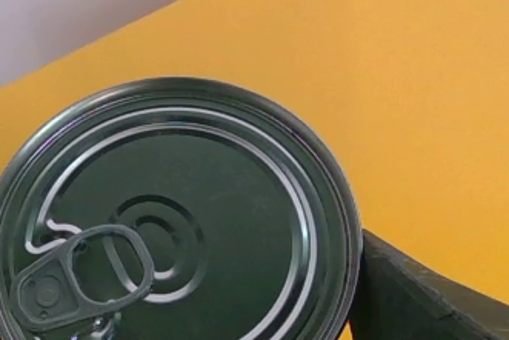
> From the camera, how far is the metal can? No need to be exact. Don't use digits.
fourteen centimetres
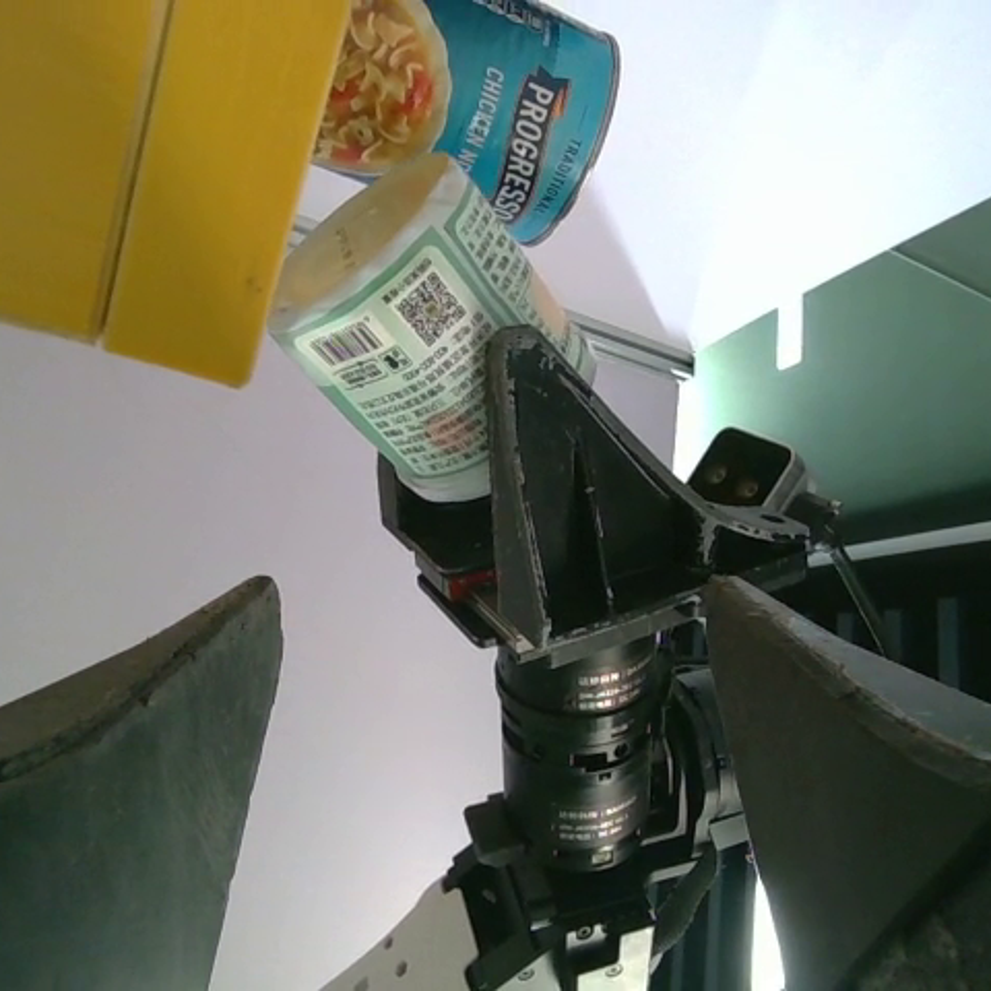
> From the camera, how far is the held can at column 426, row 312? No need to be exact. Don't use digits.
nineteen centimetres
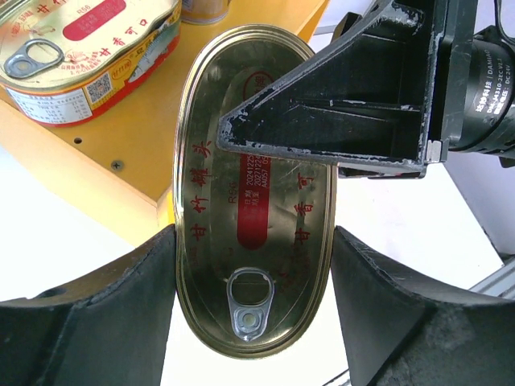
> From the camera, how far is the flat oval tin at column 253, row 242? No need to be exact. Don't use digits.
fourteen centimetres
